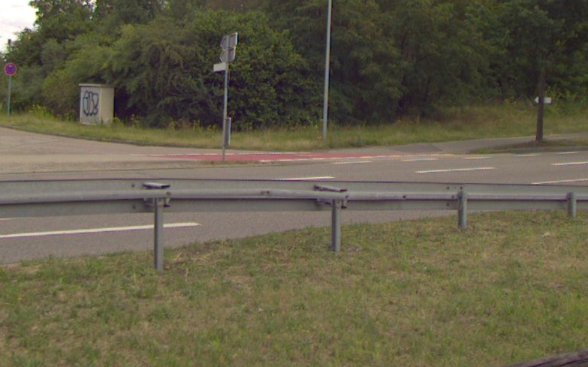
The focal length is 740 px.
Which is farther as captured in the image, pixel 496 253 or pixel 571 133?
pixel 571 133

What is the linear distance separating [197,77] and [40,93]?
13.9 m

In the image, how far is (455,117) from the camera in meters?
36.8

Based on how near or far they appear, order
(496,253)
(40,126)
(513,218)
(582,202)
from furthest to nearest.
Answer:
(40,126)
(582,202)
(513,218)
(496,253)

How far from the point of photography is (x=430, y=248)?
7.60m

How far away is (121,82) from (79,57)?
104 inches

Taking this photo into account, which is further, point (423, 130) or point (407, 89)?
point (407, 89)

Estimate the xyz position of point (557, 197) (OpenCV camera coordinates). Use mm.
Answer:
(3467, 143, 10243)

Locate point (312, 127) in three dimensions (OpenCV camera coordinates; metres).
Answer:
(0.73, -2.29, 31.52)

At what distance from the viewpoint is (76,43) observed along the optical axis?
4272cm

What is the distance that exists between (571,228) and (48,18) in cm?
4288

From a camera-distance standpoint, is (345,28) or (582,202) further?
(345,28)

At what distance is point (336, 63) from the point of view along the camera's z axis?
44.6m

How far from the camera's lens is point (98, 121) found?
31140 millimetres

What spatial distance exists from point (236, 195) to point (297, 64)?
30.2m

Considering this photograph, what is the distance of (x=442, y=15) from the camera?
37.1 meters

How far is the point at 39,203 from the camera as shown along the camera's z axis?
637 cm

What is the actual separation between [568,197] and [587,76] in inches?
1992

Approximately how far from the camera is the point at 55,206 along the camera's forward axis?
6461mm

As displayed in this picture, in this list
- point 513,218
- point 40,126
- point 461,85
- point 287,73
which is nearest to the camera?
point 513,218

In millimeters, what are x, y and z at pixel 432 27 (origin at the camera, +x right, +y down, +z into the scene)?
(6883, -7552, 37196)

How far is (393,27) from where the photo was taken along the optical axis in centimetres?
3977

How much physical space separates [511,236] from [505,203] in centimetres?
233
